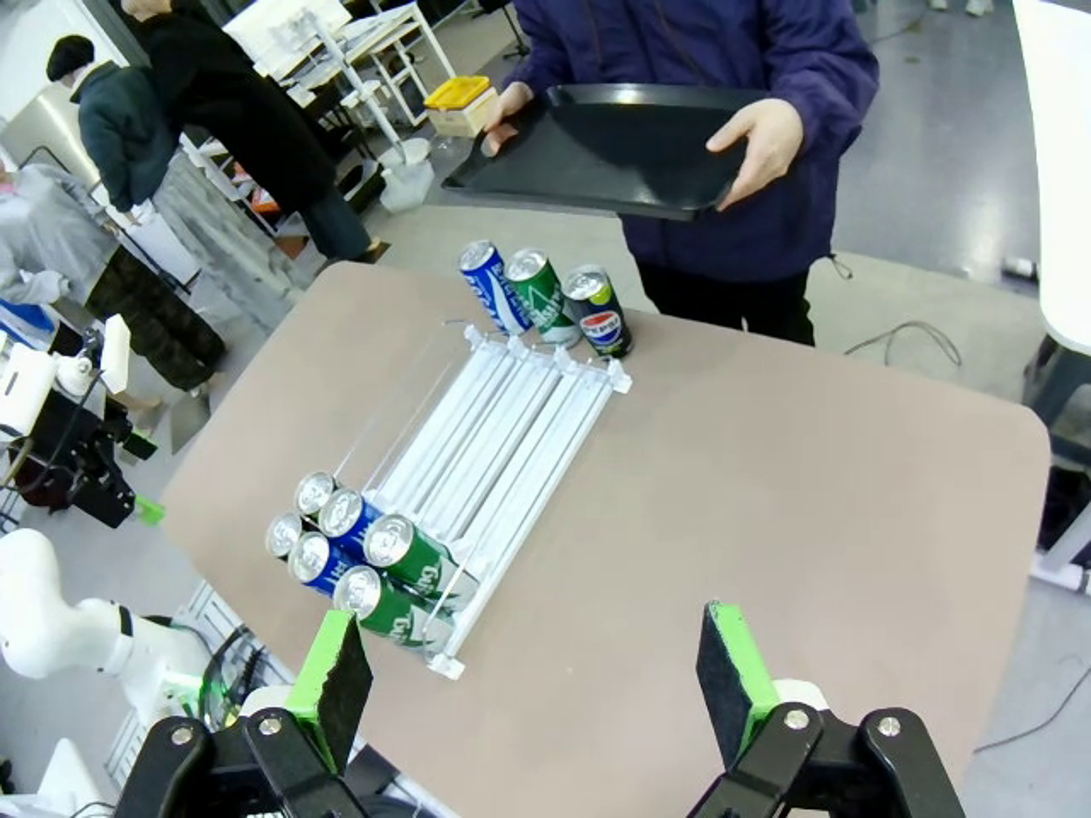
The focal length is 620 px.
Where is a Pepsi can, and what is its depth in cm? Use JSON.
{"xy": [588, 290], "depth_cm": 64.1}
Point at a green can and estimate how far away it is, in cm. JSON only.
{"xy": [396, 546], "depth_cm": 51.5}
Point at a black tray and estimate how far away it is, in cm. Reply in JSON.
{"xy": [619, 149], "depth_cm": 58.4}
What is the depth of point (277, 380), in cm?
97.8
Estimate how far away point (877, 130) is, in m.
2.087
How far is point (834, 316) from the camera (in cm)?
170.6
